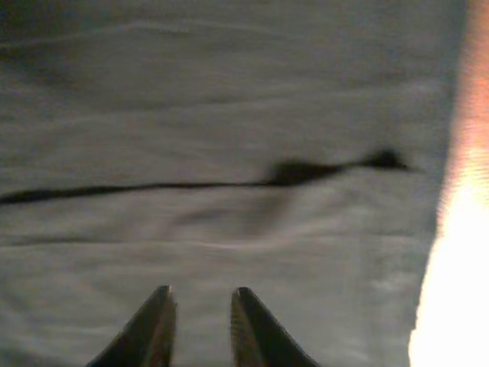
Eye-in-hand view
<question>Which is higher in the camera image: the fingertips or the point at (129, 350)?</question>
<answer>The fingertips are higher in the camera image.</answer>
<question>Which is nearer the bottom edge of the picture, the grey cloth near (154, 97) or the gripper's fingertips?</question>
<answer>The gripper's fingertips are closer to the bottom edge than the grey cloth near (154, 97).</answer>
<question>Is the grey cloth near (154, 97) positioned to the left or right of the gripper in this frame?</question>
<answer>Pretty sure it's left.</answer>
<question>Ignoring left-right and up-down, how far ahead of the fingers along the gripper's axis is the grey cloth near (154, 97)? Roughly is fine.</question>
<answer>The grey cloth near (154, 97) is 0.12 m ahead.</answer>
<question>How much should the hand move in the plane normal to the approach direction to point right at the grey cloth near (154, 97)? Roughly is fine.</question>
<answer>Move the gripper 0.03 m left and 0.04 m up.</answer>
